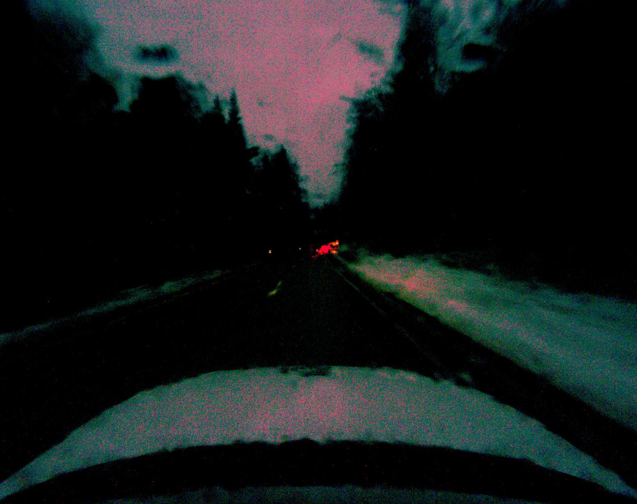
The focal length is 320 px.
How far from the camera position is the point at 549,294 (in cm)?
691

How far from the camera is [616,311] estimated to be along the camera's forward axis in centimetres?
557

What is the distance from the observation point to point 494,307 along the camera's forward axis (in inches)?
282

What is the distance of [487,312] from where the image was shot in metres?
6.59

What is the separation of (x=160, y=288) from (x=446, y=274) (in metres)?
11.0

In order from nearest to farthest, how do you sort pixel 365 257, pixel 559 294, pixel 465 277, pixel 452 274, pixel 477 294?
pixel 559 294 → pixel 477 294 → pixel 465 277 → pixel 452 274 → pixel 365 257

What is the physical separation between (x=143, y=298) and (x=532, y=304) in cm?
997

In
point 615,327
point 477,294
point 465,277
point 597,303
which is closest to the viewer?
point 615,327

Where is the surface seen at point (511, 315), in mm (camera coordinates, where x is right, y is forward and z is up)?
(3579, 6286, -1163)

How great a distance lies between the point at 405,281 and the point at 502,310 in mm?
5093

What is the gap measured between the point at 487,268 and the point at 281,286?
23.9 feet

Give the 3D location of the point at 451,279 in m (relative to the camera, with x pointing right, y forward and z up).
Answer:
(4.27, 10.77, -0.89)

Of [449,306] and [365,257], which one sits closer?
[449,306]

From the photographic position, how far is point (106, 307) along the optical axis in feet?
29.1

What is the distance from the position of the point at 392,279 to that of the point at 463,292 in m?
4.02

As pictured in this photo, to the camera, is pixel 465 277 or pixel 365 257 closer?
pixel 465 277

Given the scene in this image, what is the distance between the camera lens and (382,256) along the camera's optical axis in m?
24.1

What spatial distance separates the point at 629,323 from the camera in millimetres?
4942

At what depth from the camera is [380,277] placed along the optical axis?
14239 millimetres

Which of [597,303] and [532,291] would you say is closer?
[597,303]

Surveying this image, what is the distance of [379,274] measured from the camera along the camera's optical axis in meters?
15.7

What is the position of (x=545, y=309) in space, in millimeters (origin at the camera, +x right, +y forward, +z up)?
(4217, 6324, -1066)

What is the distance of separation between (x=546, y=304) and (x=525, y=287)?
4.30 ft
